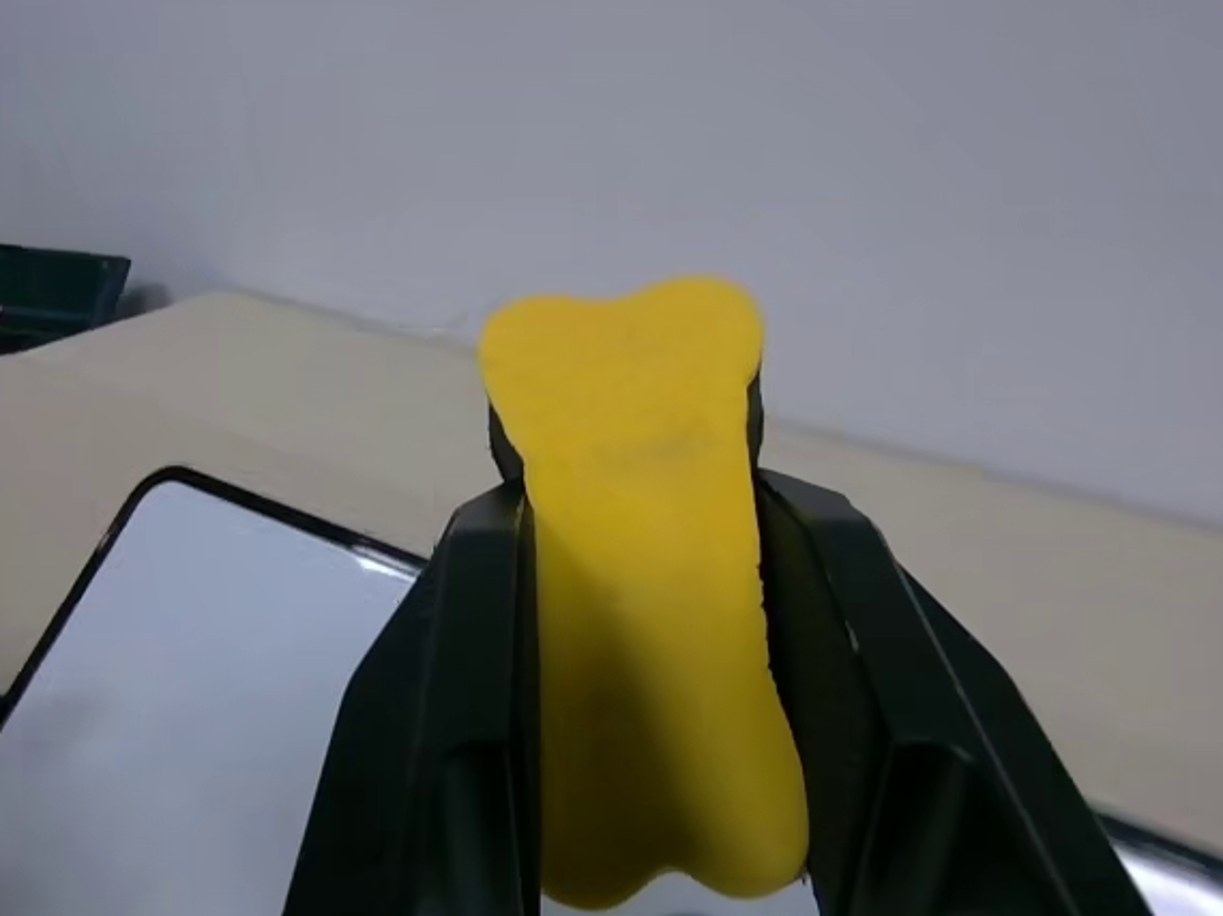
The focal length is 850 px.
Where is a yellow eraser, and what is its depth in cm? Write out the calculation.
Pixel: (616, 393)
Edge pixels: (616, 302), (669, 870)
Apparent size = √((669 − 616)² + (870 − 302)²) = 570 px
Actual size ≈ 6.4 cm
Depth = focal length × actual size ÷ apparent size = 850 × 6.4 ÷ 570 = 9.5 cm
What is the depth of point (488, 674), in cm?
6.3
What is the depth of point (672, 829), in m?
0.077
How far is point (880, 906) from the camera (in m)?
0.066
